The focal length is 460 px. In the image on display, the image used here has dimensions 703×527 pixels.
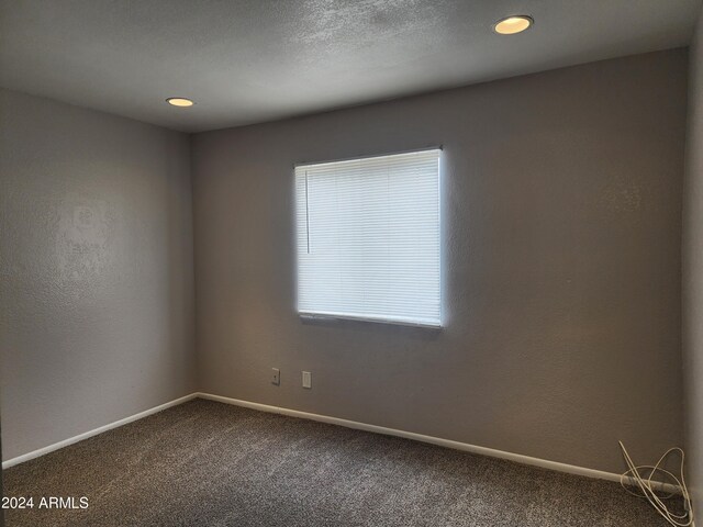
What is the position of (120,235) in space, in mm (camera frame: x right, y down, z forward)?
(-1751, -212, 3512)

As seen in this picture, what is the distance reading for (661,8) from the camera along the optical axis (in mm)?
2002

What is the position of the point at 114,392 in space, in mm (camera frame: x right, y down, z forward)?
(-1787, 974, 3502)

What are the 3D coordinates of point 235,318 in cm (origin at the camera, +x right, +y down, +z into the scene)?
(-98, 47, 394)

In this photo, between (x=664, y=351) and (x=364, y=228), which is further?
(x=364, y=228)

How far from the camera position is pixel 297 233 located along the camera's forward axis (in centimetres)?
360

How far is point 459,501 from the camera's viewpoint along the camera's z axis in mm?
2461

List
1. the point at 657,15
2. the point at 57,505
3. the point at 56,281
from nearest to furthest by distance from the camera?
the point at 657,15 < the point at 57,505 < the point at 56,281

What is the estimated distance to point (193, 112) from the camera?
3436 mm

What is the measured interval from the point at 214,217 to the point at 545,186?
2650mm

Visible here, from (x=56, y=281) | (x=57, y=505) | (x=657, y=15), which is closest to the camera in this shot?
(x=657, y=15)

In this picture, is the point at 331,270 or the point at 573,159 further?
the point at 331,270

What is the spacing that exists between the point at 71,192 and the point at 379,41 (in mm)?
2333

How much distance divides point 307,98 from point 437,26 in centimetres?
122

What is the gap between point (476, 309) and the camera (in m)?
2.95

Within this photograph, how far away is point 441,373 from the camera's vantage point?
10.1 ft

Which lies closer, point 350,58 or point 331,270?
point 350,58

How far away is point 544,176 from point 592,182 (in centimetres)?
26

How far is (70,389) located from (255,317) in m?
1.37

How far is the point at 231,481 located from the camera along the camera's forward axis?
2680 mm

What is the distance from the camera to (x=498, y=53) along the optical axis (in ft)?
8.00

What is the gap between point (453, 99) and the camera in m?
2.97

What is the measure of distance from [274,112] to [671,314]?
2.85m
